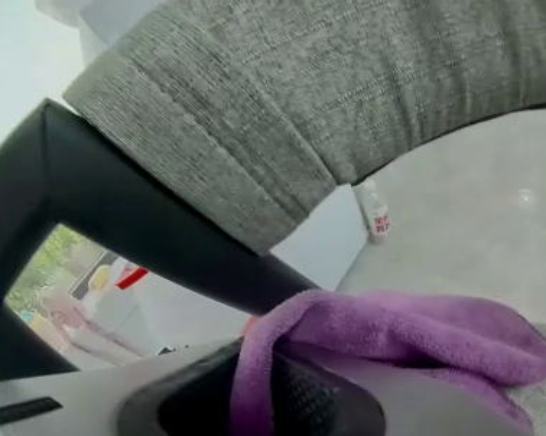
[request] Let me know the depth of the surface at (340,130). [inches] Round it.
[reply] 4
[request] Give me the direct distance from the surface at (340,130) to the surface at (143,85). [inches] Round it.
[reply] 3
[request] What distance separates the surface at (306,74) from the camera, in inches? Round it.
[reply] 3
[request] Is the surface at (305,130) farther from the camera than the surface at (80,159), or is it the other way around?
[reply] surface at (305,130)
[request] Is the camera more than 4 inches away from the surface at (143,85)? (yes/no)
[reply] no
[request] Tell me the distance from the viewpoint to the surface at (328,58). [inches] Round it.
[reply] 3
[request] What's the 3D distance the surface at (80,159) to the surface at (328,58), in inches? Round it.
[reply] 4
